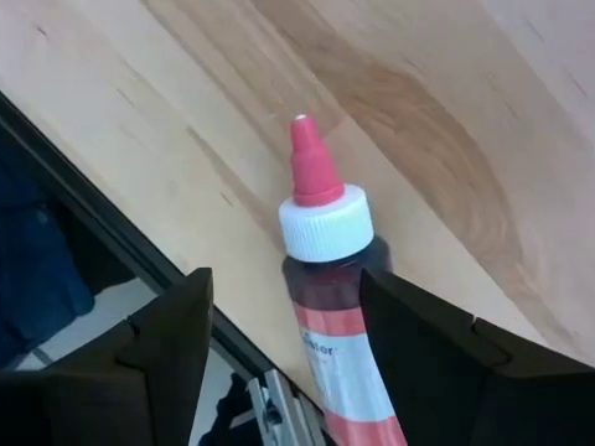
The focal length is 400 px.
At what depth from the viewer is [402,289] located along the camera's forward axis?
92 mm

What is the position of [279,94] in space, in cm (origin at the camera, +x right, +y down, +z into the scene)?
(-0.6, -4.2, 13.3)

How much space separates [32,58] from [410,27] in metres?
0.135

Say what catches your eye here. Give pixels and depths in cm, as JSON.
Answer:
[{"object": "sauce bottle", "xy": [327, 268], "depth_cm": 12.1}]

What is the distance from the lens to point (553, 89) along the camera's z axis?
0.118m

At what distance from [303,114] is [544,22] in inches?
2.70

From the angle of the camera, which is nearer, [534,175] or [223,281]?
[534,175]

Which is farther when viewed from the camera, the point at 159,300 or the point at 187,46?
the point at 187,46

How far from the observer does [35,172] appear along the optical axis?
6.64 inches

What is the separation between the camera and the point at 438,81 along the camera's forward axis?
12.2 centimetres

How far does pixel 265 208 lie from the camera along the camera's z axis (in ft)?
0.499

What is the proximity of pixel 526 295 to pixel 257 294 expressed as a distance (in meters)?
0.099

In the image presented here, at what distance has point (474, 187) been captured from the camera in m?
0.134

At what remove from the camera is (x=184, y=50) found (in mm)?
132

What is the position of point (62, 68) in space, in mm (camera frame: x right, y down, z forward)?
(-88, -58, 142)

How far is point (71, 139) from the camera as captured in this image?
0.156 meters

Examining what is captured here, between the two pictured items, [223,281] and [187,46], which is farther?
[223,281]

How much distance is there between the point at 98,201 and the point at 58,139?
1.17 inches
